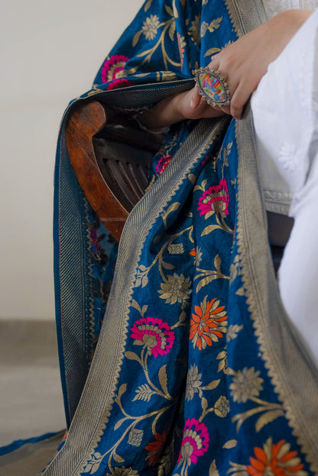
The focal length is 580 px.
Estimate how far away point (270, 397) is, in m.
0.436
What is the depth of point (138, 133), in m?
0.716
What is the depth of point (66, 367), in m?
0.601
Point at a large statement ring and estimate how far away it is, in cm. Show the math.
Pixel: (212, 87)
Edges: (199, 69), (226, 105)
Span in the image = √((226 - 199)² + (105 - 69)²) = 45 px
True span ≈ 4.7 cm
Depth = focal length · true span / span in the image = 580 · 4.7 / 45 = 60.6 cm
